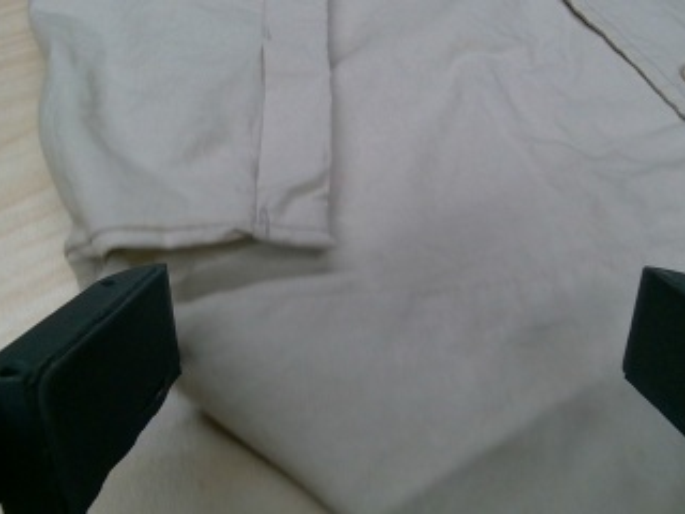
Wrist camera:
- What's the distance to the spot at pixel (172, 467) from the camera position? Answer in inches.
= 3.9
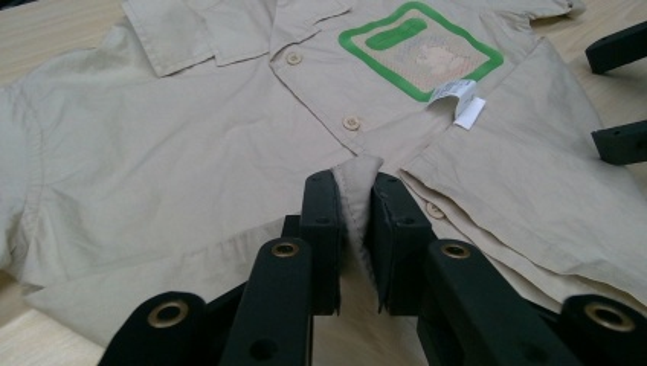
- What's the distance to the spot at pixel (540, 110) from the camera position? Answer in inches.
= 8.7
